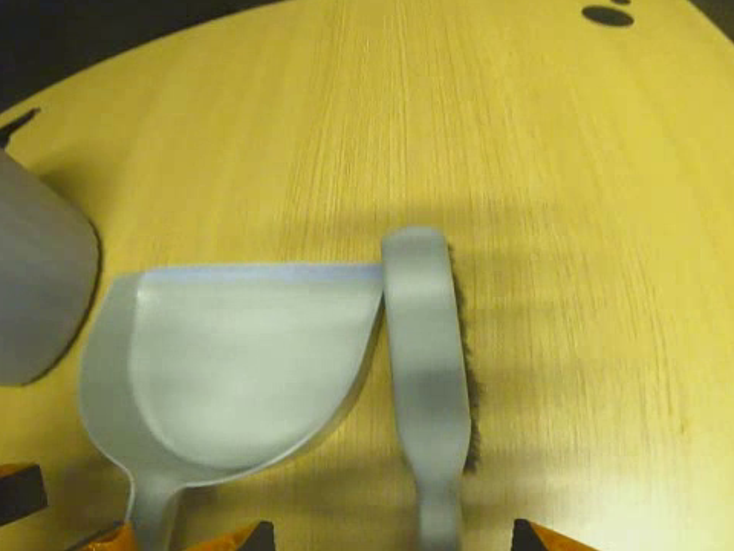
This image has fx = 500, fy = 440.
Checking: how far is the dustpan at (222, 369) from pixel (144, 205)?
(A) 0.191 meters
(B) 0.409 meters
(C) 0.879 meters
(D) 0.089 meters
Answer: A
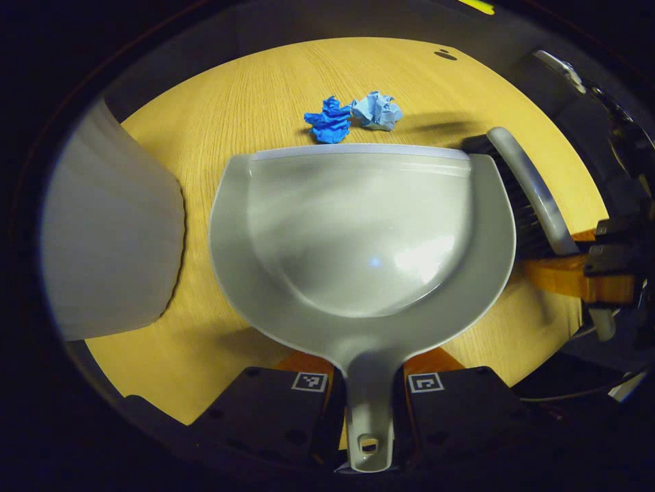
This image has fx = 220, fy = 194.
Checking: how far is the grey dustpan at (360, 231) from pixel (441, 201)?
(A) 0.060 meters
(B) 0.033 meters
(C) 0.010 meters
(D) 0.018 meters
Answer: A
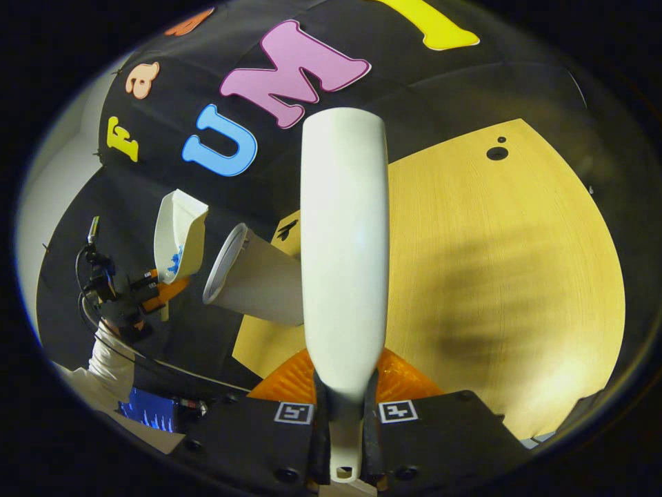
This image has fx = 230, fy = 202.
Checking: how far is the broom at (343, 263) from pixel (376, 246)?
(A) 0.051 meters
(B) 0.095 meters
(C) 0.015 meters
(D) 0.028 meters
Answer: C
